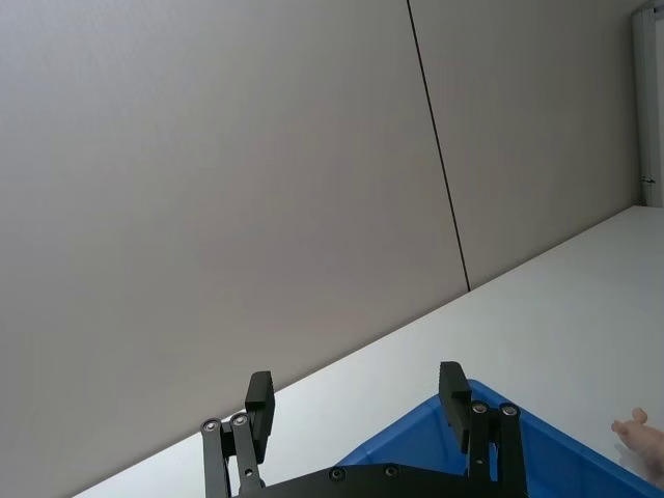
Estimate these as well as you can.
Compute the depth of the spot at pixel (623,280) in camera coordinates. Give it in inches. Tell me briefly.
Close to 23.3 inches.
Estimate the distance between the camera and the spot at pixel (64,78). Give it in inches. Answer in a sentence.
The camera is 17.0 inches from the spot at pixel (64,78).
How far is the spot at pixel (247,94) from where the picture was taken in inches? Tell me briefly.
Somewhere near 20.0 inches.
